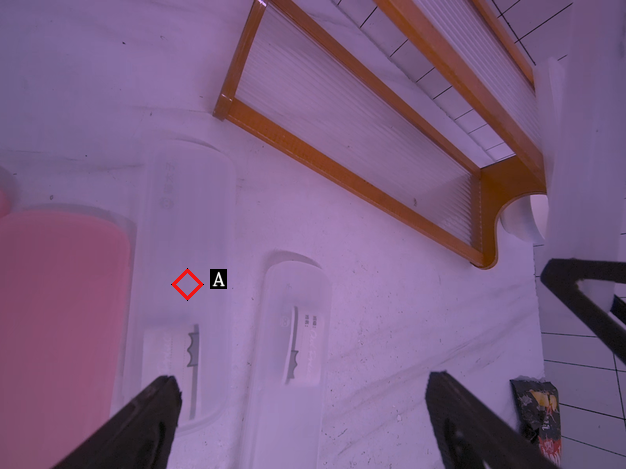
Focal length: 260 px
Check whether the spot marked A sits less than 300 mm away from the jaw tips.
yes
